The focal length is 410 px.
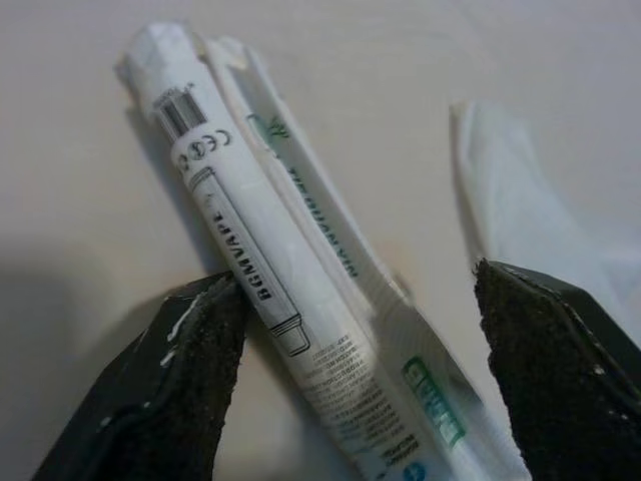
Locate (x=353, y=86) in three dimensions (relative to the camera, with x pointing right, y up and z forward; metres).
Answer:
(0.011, 0.053, 0.141)

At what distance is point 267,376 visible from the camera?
10.6 cm

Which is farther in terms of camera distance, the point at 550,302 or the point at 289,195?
the point at 289,195

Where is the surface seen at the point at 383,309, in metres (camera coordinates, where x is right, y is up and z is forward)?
(0.015, -0.017, 0.103)

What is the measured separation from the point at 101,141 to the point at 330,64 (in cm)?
7.8

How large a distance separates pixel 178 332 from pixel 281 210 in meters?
0.039

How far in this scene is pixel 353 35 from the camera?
0.151 m

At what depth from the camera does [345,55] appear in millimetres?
145

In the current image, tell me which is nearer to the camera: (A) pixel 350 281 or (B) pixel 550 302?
(B) pixel 550 302

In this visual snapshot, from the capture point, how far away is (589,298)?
0.074 metres

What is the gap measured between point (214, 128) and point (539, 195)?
12.8 cm

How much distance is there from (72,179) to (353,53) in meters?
0.102

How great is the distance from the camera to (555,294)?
0.074m

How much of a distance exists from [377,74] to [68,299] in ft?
0.396

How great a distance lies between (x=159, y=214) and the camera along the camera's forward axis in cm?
10.6

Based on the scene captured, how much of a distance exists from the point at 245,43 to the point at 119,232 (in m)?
0.072

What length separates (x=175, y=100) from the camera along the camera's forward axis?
9.6cm

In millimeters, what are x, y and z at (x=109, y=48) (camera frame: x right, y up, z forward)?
(-57, 52, 109)

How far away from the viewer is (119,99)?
0.354ft

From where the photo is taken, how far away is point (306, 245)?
0.326 ft
